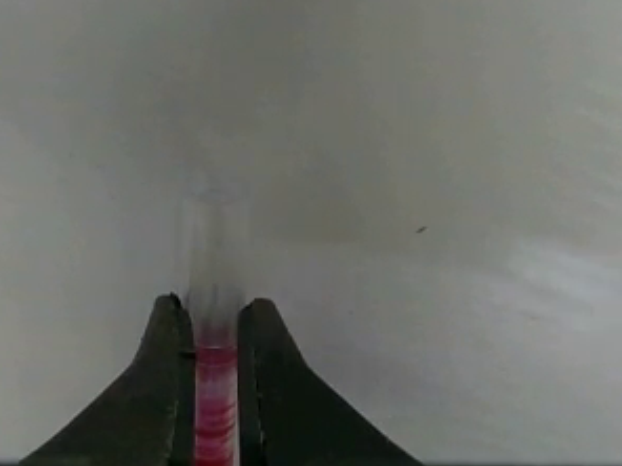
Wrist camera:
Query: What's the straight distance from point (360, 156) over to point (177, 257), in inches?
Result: The distance is about 1.8 inches.
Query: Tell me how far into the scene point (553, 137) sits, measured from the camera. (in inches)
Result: Around 5.5 inches.
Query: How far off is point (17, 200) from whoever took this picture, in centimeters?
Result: The depth is 17.6 centimeters.
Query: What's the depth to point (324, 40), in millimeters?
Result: It's roughly 143 millimeters from the lens.
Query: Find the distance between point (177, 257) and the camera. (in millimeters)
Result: 171 millimeters or so.
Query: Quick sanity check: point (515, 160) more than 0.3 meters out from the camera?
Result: No
